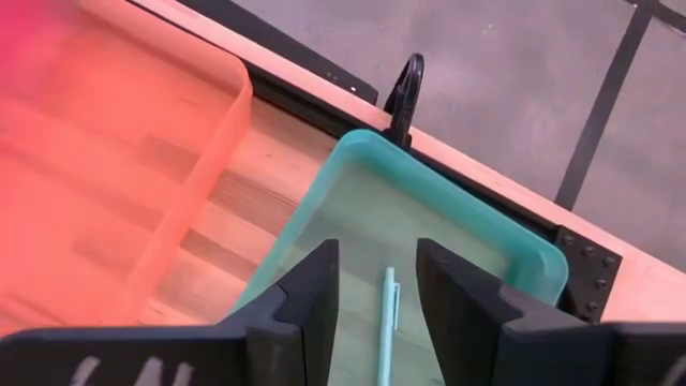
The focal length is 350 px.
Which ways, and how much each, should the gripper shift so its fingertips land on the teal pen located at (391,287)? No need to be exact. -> 2 centimetres to the right / 12 centimetres down / 15 centimetres forward
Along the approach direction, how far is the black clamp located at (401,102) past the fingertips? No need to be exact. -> Around 19 centimetres
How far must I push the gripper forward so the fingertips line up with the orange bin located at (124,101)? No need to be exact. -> Around 20 centimetres
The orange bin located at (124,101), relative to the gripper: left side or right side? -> Left
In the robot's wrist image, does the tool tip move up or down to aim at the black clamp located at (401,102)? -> Up
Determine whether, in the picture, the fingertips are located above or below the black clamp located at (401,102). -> Below
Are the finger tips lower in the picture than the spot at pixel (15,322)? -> No
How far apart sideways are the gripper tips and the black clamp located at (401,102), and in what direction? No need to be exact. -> 3 centimetres to the right
